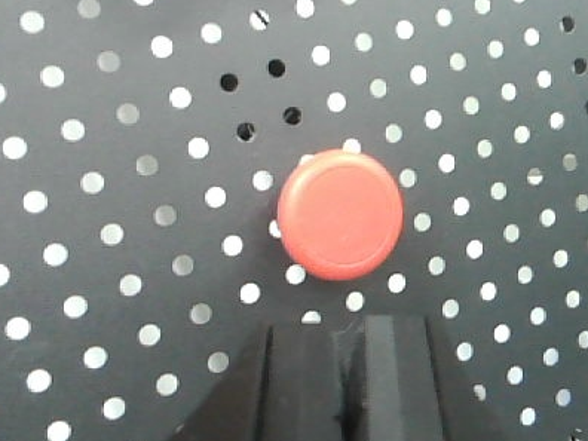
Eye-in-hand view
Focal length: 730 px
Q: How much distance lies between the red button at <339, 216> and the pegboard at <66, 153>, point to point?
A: 82 millimeters
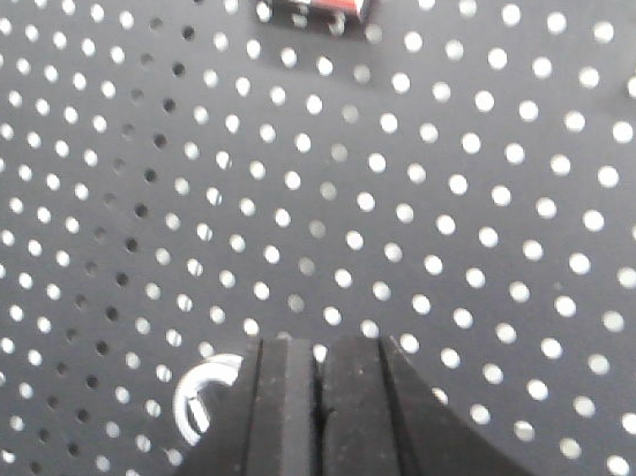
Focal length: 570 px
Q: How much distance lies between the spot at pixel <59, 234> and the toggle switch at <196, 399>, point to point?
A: 104 millimeters
